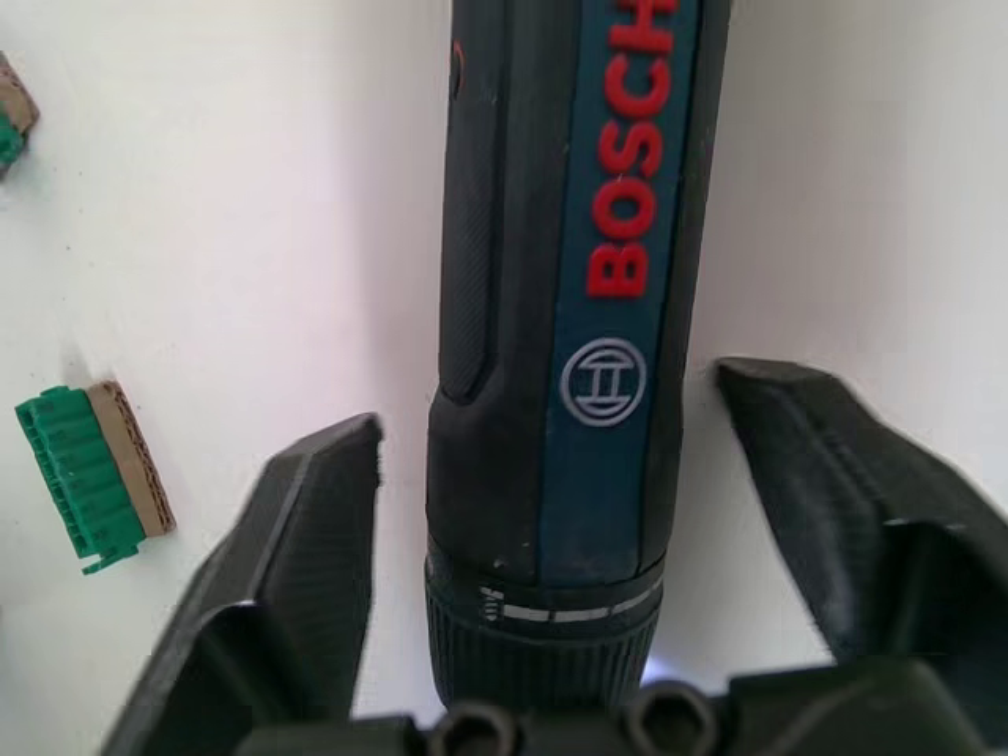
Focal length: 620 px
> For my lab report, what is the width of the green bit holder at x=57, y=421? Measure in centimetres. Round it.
2 cm
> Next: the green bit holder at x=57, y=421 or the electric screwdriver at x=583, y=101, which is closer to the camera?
the electric screwdriver
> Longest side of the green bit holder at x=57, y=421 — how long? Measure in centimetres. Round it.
5 cm
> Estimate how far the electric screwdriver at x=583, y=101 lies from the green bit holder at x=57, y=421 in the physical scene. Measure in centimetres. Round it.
16 cm
